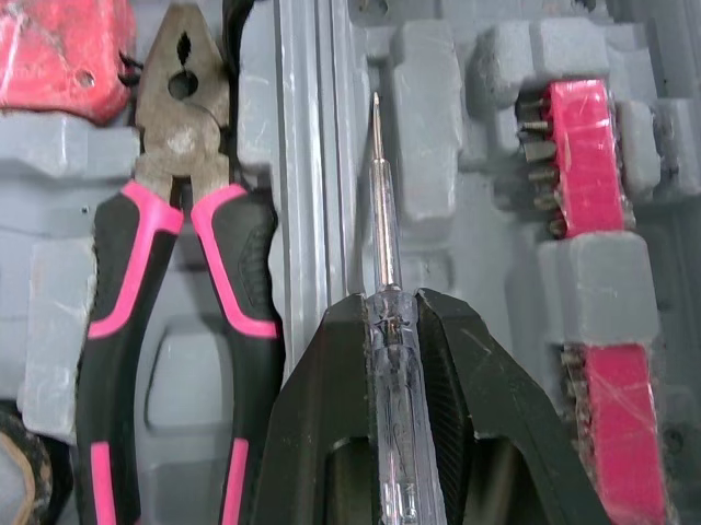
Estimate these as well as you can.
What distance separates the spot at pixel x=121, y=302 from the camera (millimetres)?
approx. 113 millimetres
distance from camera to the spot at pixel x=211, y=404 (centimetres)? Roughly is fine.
approx. 12 centimetres
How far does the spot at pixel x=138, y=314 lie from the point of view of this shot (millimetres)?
approx. 115 millimetres
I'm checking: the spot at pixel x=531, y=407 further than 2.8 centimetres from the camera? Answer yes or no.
yes
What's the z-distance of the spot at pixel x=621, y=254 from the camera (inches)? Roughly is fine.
approx. 5 inches
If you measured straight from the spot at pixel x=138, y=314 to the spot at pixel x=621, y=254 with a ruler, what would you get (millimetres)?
approx. 131 millimetres
